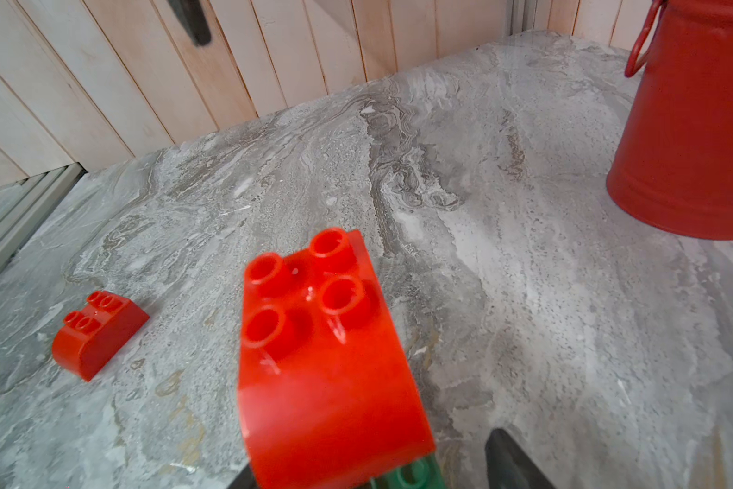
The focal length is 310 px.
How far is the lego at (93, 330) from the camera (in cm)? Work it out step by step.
Real size ≈ 3.7 cm
Edges: (73, 311), (116, 351)
Size in the image = √((116 - 73)² + (351 - 311)²) = 59 px
Depth = focal length · real size / size in the image = 310 · 3.7 / 59 = 19.4 cm
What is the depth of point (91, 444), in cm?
16.7
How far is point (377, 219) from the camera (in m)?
0.248
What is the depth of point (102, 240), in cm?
31.2
